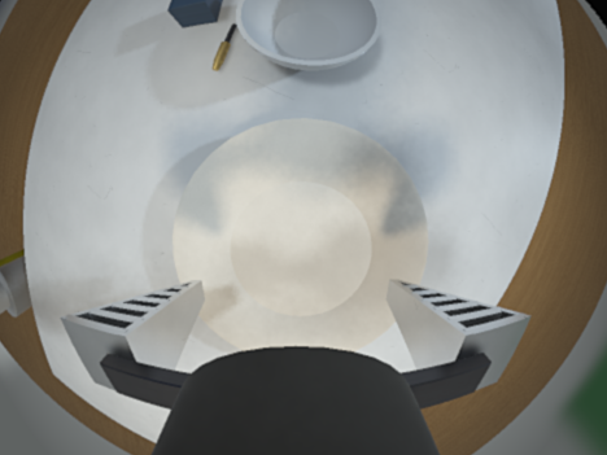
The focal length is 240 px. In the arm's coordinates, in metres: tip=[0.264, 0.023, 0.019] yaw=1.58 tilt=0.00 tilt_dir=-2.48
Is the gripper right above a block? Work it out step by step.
Block: pixel (195, 8)
Going straight down, the gripper lands at: (295, 260)
Error right in the image ≈ -0.065 m
Error up in the image ≈ 0.179 m
Image right, in the arm's axes = (cos(yaw), sin(yaw)) = (cos(1.58), sin(1.58)) = (-0.009, 1.000)
Image up, in the arm's axes = (-sin(yaw), cos(yaw)) = (-1.000, -0.009)
Move = error right * image right + error up * image up = -0.065 * (-0.009, 1.000) + 0.179 * (-1.000, -0.009) = (-0.178, -0.067) m
New position = tip + move = (0.264, 0.023) + (-0.178, -0.067) = (0.086, -0.044) m
Distance to move = sqrt((-0.178)^2 + (-0.067)^2) = 0.190 m
Lined up (within 0.02 m)? 0.190 >= 0.02, so no
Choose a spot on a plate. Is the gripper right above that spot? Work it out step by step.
Plate: pixel (300, 236)
Going straight down, the gripper lands at: (295, 260)
Error right in the image ≈ 0.003 m
Error up in the image ≈ 0.017 m
Image right, in the arm's axes = (cos(yaw), sin(yaw)) = (cos(1.58), sin(1.58)) = (-0.009, 1.000)
Image up, in the arm's axes = (-sin(yaw), cos(yaw)) = (-1.000, -0.009)
Move = error right * image right + error up * image up = 0.003 * (-0.009, 1.000) + 0.017 * (-1.000, -0.009) = (-0.017, 0.003) m
New position = tip + move = (0.264, 0.023) + (-0.017, 0.003) = (0.247, 0.026) m
Distance to move = sqrt((-0.017)^2 + 0.003^2) = 0.017 m
Lined up (within 0.02 m)? 0.017 < 0.02, so yes
